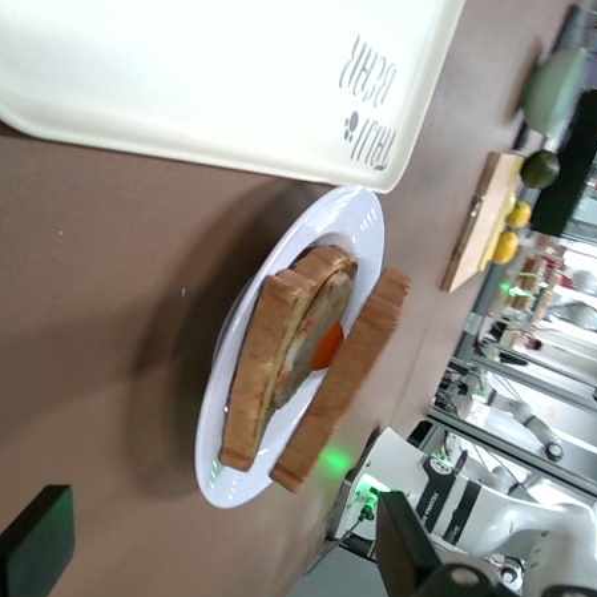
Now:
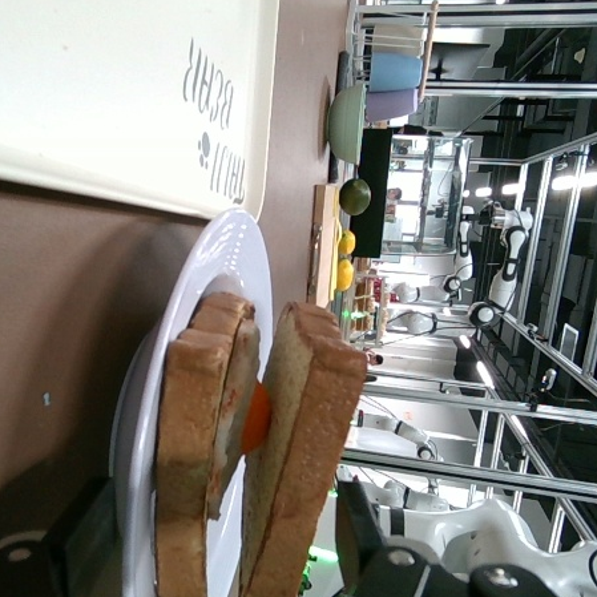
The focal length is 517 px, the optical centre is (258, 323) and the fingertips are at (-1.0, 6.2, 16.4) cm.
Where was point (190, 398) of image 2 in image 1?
[271, 316]
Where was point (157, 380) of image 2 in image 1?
[251, 298]
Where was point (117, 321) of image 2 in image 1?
[243, 250]
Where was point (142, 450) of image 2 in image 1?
[230, 339]
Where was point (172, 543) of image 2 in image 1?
[239, 407]
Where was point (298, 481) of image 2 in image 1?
[329, 393]
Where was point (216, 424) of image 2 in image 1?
[289, 340]
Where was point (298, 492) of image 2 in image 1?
[327, 400]
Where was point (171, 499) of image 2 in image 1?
[245, 379]
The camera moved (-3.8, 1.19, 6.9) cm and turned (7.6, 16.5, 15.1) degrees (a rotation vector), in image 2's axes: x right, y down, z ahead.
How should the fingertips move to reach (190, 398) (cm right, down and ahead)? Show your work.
In image 1: (271, 316)
Lens distortion: small
Without the rotation = (271, 316) rotated by (-7.6, -16.5, -15.1) degrees = (127, 402)
Shift in x = 127 − 190 = -63 px
Pixels from centre = 127 − 258 = -131 px
Depth = (focal length × move right − pixels from centre × move ahead) / shift = (517 × (-3.8) − (-131) × 6.9) / (-63) = (-1964.6 − (-903.9)) / (-63) = -1060.7 / (-63) = 16.8 cm
Right of the camera = (x − centre x) × depth / focal length = (190 − 258) × 16.8 / 517 = -2.2 cm
Down from the camera = (y − centre y) × depth / focal length = (398 − 323) × 16.8 / 517 = 2.4 cm
Offset = (right, down, depth) − fingertips = (-2.2, 2.4, 16.8) − (-1.0, 6.2, 16.4) = (-1.2, -3.8, 0.4) cm
If I closed now, would that point be between the fingertips? no
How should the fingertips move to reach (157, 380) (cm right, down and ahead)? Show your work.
In image 1: (251, 298)
Lens distortion: small
Without the rotation = (251, 298) rotated by (-7.6, -16.5, -15.1) degrees = (101, 390)
Shift in x = 101 − 157 = -56 px
Pixels from centre = 101 − 258 = -157 px
Depth = (focal length × move right − pixels from centre × move ahead) / shift = (517 × (-3.8) − (-157) × 6.9) / (-56) = (-1964.6 − (-1083.3)) / (-56) = -881.3 / (-56) = 15.7 cm
Right of the camera = (x − centre x) × depth / focal length = (157 − 258) × 15.7 / 517 = -3.1 cm
Down from the camera = (y − centre y) × depth / focal length = (380 − 323) × 15.7 / 517 = 1.7 cm
Offset = (right, down, depth) − fingertips = (-3.1, 1.7, 15.7) − (-1.0, 6.2, 16.4) = (-2.1, -4.5, -0.7) cm
If I closed now, would that point be between the fingertips? no
